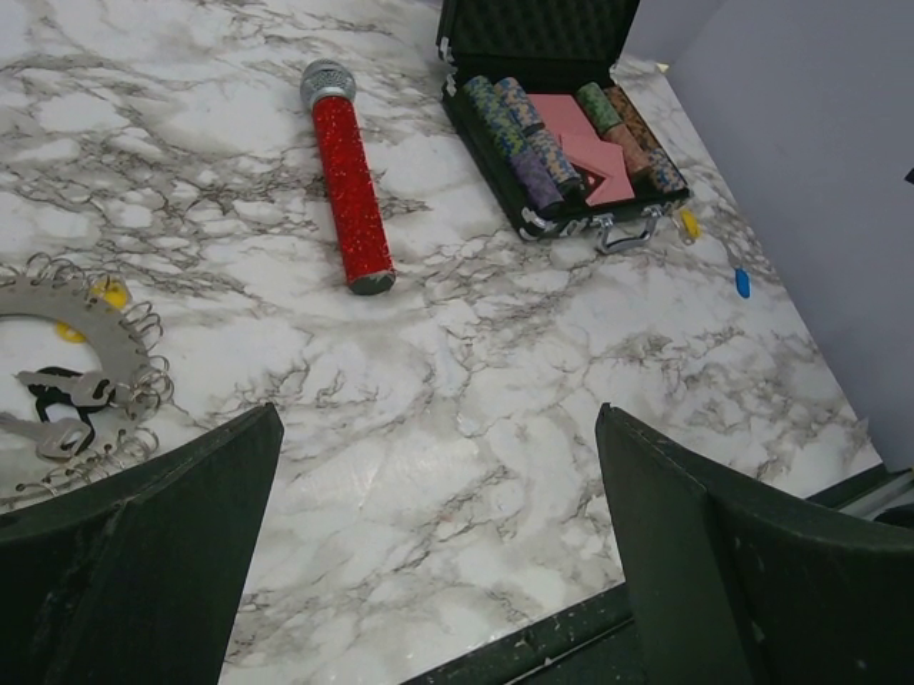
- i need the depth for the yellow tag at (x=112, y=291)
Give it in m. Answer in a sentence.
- Seen from the camera, the yellow tag at (x=112, y=291) lies at a depth of 0.37 meters.
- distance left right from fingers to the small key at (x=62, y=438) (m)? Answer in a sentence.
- The left/right gap between the gripper fingers and the small key at (x=62, y=438) measures 0.23 meters to the left.
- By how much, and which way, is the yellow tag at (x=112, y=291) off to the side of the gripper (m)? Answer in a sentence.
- The lateral move that lines the hand up with the yellow tag at (x=112, y=291) is 0.23 meters to the left.
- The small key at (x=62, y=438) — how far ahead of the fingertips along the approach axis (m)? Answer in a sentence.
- The approach-axis offset between the TCP and the small key at (x=62, y=438) is 0.09 meters.
